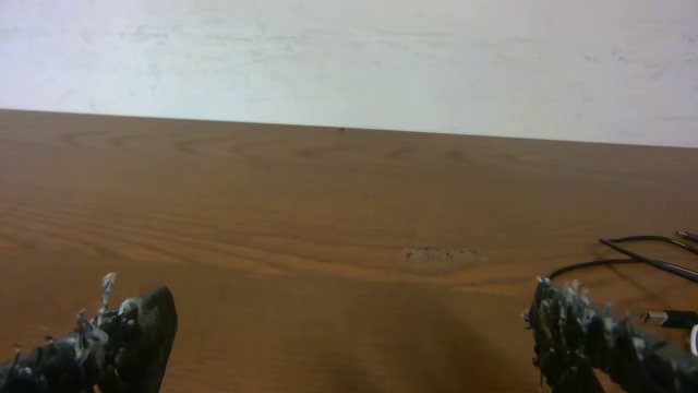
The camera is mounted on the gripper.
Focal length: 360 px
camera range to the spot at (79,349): 6 cm.
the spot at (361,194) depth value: 43 cm.
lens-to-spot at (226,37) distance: 55 cm.
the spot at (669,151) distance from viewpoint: 54 cm.
